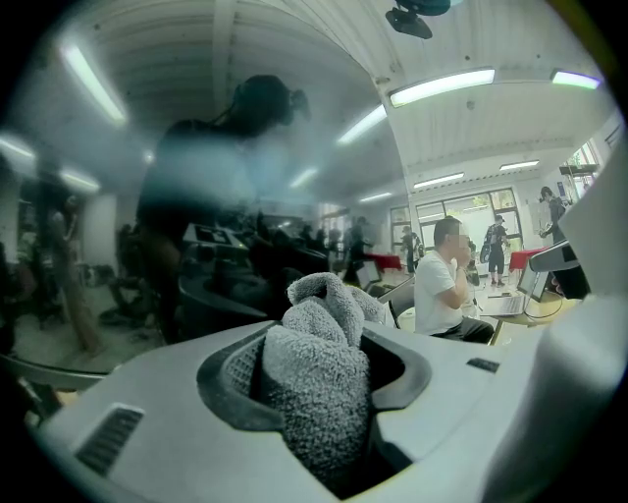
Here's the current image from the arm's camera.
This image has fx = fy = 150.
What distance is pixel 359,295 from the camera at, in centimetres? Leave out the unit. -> 11.6
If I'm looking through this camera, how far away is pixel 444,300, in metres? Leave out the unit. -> 0.687
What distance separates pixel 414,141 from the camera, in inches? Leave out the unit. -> 82.3
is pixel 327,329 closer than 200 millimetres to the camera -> yes
